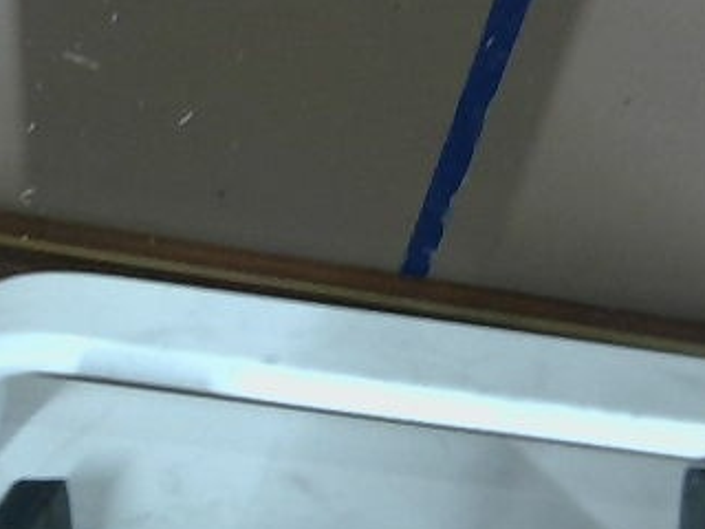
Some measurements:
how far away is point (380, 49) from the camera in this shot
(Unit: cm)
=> 29.4 cm
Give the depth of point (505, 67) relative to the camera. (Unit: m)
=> 0.297 m
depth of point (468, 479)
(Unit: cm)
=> 17.7 cm
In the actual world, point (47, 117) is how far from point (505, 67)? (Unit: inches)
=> 5.5 in
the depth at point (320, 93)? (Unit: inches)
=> 12.0 in
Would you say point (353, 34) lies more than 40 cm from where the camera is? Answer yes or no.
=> no
